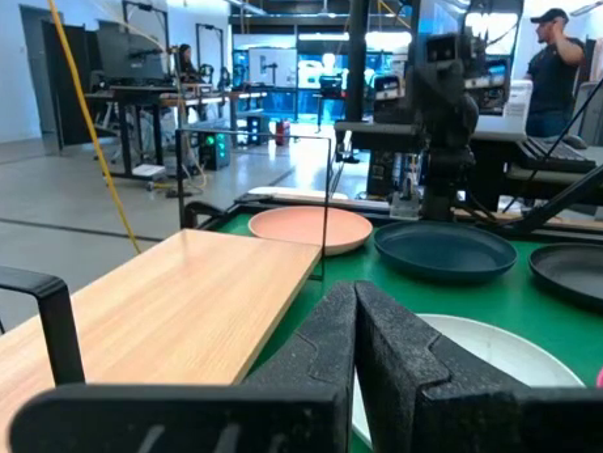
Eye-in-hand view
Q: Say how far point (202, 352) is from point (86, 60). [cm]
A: 448.9cm.
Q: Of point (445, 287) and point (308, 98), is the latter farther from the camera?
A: Yes.
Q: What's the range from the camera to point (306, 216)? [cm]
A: 74.6cm.
